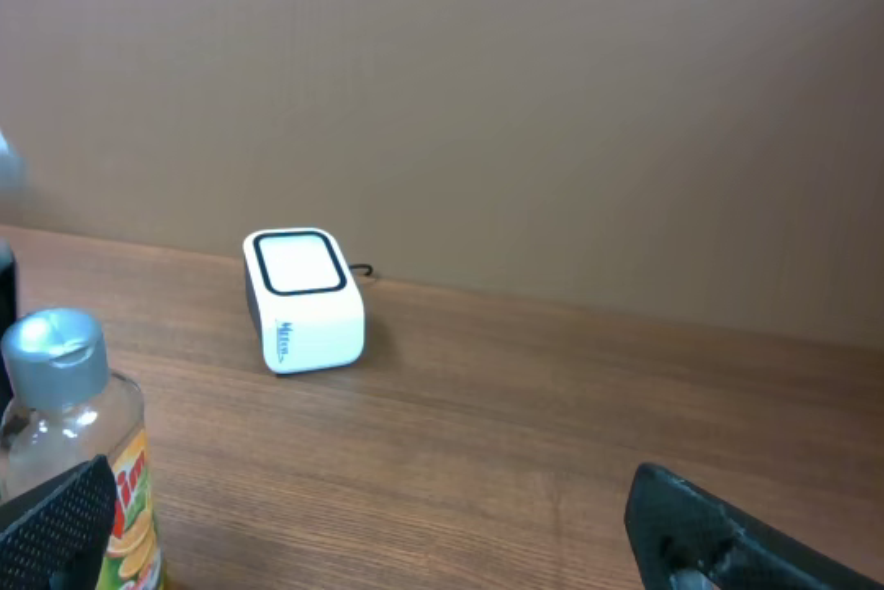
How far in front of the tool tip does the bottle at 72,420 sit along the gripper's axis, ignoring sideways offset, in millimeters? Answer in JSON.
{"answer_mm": 77}
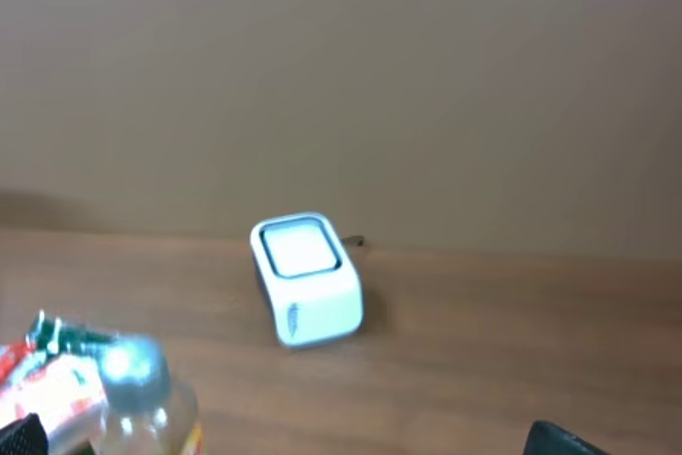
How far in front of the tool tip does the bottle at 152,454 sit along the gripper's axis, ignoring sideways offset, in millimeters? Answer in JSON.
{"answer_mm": 106}
